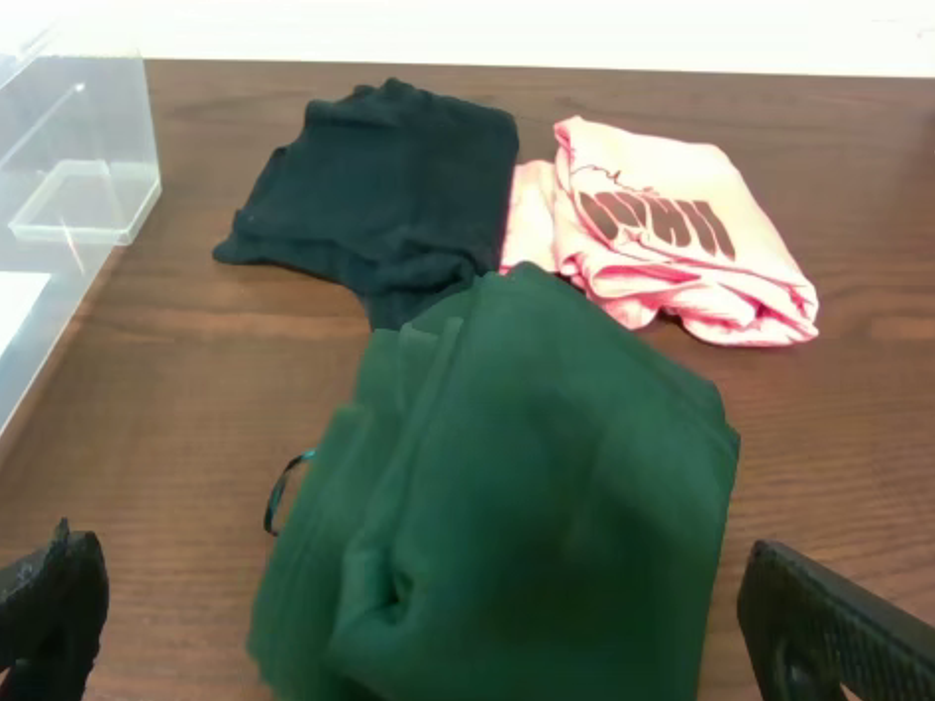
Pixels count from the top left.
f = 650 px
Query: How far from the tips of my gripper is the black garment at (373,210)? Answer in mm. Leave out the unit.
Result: 294
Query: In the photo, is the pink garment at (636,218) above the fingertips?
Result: yes
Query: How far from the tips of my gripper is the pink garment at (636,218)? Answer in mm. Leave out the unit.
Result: 272
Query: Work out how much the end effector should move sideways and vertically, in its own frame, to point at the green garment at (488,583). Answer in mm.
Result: right: 17 / down: 54
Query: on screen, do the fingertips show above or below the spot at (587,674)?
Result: above
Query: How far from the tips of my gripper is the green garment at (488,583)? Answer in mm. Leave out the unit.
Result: 81
